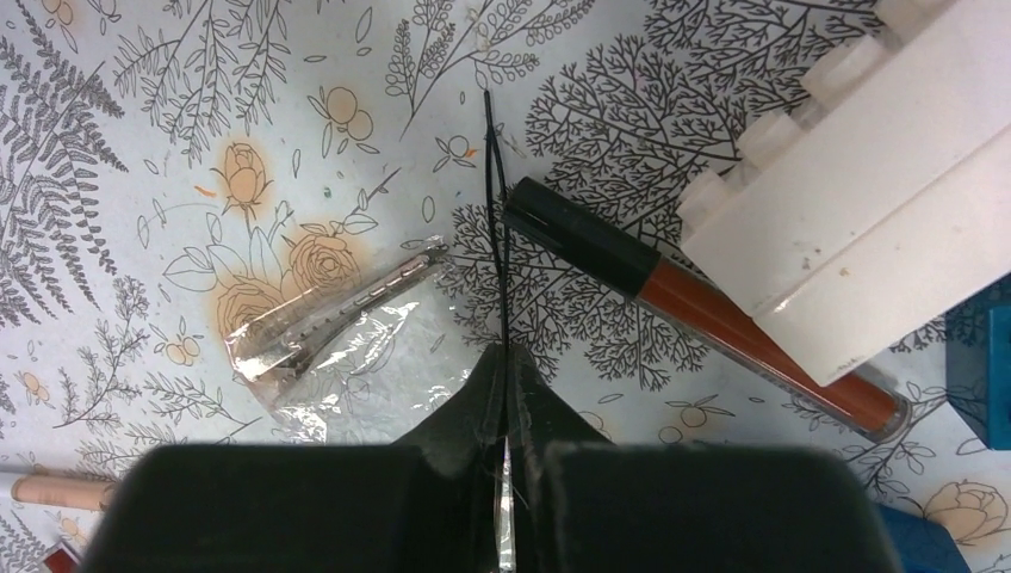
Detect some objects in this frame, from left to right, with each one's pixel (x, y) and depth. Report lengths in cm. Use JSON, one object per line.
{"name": "lip gloss tube", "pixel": [33, 488], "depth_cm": 25.6}
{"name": "clear plastic wrapper", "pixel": [367, 364], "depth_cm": 17.2}
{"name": "lip gloss tube", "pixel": [596, 247], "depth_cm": 12.3}
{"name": "white plastic box", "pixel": [861, 216], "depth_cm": 8.6}

